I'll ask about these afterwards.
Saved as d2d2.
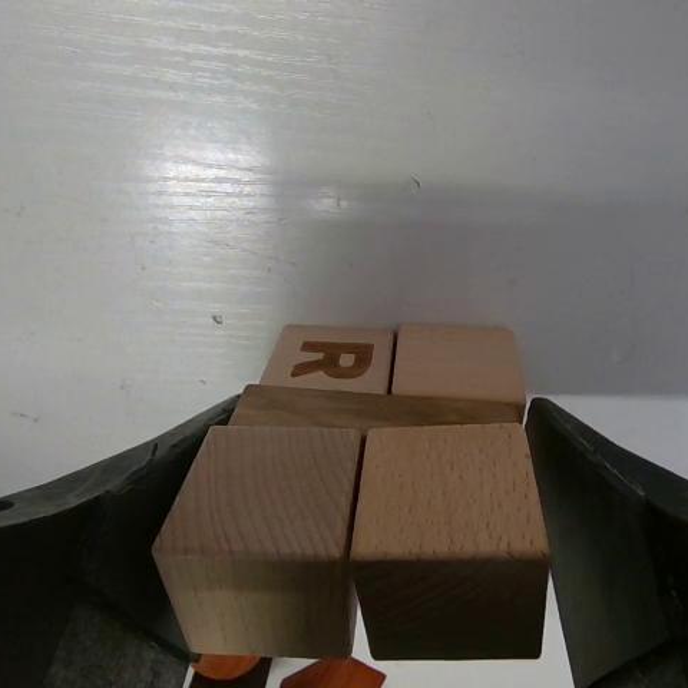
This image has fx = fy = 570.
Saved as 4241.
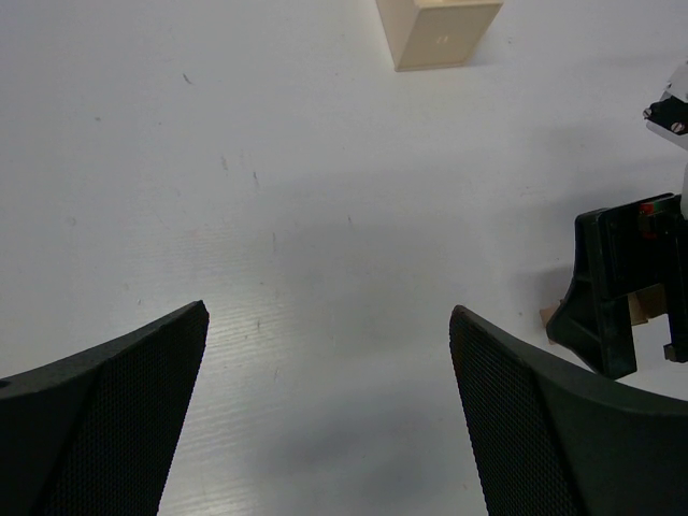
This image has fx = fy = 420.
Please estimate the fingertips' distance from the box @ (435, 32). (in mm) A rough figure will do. 309 millimetres
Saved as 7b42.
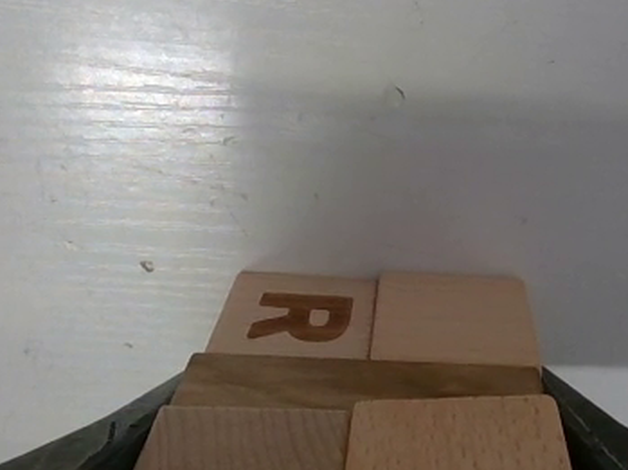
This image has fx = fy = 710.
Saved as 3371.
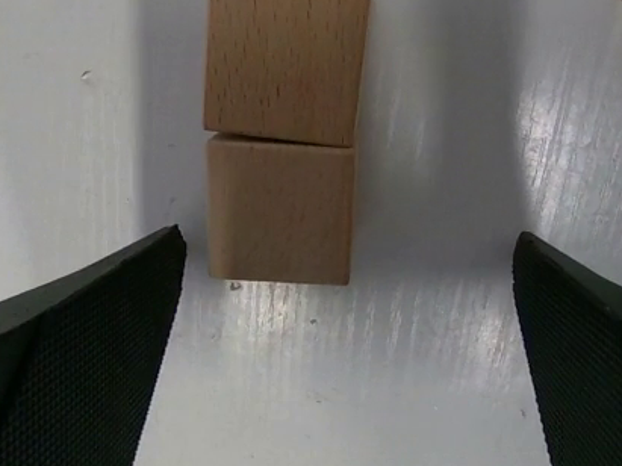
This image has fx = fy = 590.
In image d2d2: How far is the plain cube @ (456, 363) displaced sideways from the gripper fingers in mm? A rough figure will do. right: 16 millimetres
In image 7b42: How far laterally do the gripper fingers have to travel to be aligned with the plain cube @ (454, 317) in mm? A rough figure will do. right: 16 millimetres
